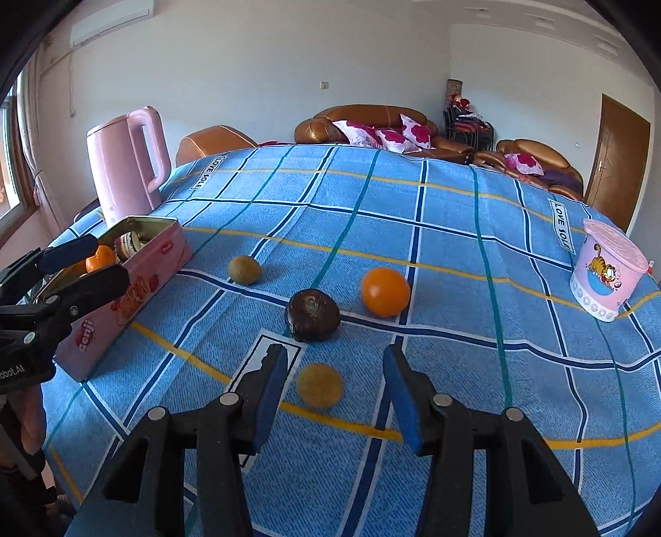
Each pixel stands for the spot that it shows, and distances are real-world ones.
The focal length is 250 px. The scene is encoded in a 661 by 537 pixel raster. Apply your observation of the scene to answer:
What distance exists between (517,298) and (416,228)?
0.139 meters

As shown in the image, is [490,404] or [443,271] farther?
[443,271]

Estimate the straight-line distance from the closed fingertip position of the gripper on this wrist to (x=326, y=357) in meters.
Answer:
0.035

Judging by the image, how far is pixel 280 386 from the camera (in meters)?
0.098

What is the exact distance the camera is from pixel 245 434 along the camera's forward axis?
6.3 centimetres

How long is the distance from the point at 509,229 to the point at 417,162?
0.169 metres

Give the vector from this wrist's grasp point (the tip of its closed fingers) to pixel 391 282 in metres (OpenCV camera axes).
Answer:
(0.040, -0.038, 0.047)

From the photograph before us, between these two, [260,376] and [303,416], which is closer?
[260,376]

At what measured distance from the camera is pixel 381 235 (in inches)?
10.60

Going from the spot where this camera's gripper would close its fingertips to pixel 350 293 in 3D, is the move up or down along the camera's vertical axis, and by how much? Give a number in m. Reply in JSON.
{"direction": "up", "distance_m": 0.029}

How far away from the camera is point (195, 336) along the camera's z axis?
170 mm

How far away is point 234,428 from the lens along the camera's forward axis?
0.064 m

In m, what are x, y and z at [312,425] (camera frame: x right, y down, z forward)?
(-0.012, 0.079, 0.127)

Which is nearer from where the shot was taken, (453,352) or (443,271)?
(453,352)

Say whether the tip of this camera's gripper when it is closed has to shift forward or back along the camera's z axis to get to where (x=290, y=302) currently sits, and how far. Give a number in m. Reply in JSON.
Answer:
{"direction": "forward", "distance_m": 0.043}

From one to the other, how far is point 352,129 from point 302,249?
220.9 centimetres

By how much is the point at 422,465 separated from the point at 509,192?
361mm

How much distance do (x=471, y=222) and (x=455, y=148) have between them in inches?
122.97

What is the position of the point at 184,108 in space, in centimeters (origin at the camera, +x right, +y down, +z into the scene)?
(-128.2, -151.2, 150.0)

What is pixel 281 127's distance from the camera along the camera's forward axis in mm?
2145

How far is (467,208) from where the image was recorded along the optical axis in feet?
0.960

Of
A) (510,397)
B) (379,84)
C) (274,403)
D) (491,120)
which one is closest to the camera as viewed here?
(274,403)

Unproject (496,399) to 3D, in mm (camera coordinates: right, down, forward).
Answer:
(101, 72, 122)

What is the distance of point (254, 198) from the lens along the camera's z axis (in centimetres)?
34.9

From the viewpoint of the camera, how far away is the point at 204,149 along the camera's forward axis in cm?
99.2

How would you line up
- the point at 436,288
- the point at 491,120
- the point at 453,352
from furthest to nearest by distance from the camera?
the point at 491,120 → the point at 436,288 → the point at 453,352

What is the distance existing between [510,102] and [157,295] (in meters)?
4.412
